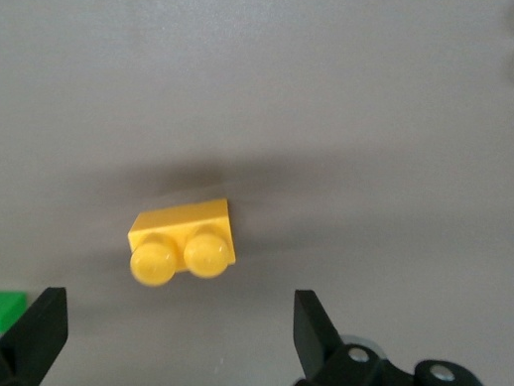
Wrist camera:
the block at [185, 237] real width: 6.0 cm
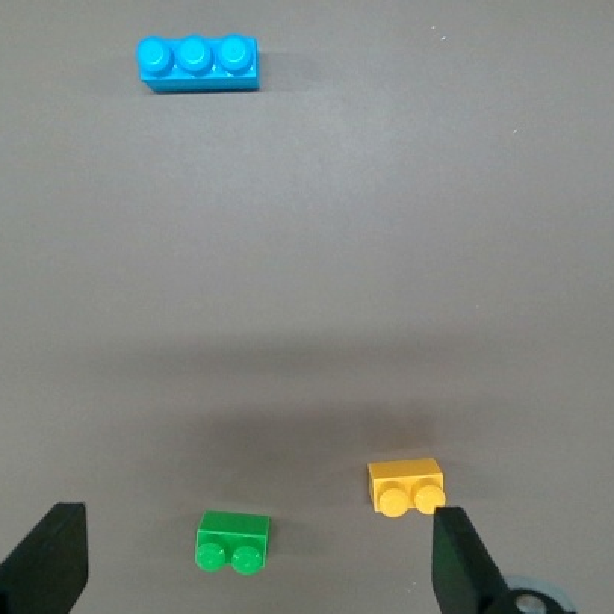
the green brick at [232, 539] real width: 6.3 cm
